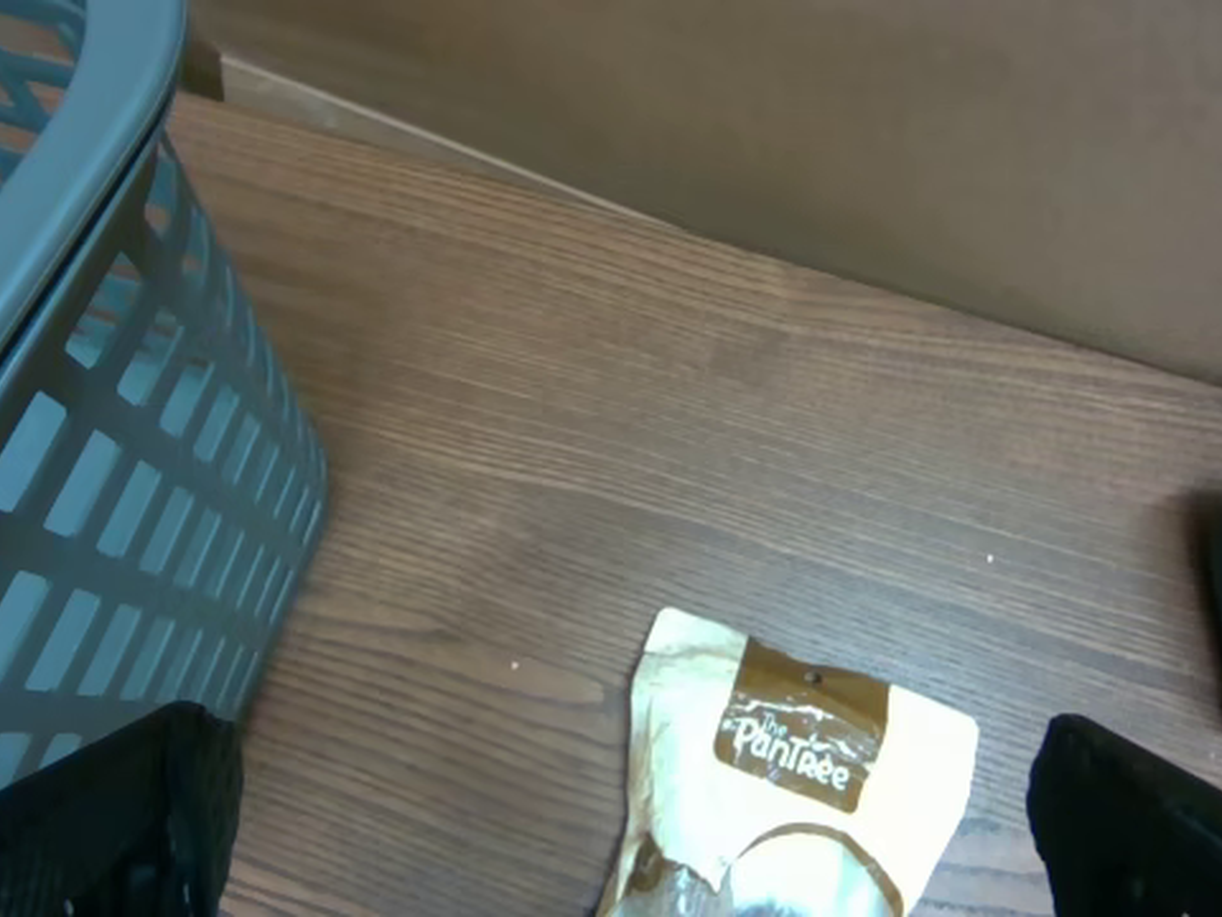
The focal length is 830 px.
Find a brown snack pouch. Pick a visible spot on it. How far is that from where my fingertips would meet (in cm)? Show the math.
Where the fingertips would meet: at (618, 753), depth: about 9.5 cm
Brown snack pouch: at (803, 765), depth: about 35.7 cm
Ahead = object depth - fingertip depth = 35.7 - 9.5 = 26.2 cm
Right of the fingertips: about 7.7 cm
Down from the fingertips: about 9.8 cm
Total distance = sqrt(ahead^2 + right^2 + down^2) = sqrt(26.2^2 + 7.7^2 + 9.8^2) = 29.0 cm
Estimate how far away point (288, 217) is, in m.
0.479
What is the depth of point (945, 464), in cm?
43.0
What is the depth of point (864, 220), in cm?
44.3
